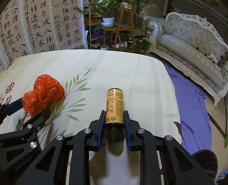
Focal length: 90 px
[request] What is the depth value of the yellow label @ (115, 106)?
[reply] About 4.5 inches
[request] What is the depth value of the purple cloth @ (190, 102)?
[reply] About 33.8 inches
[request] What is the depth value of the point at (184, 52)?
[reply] About 36.4 inches
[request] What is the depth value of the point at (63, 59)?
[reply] About 8.6 inches
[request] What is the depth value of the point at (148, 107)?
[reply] About 5.3 inches
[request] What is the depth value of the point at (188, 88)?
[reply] About 39.4 inches
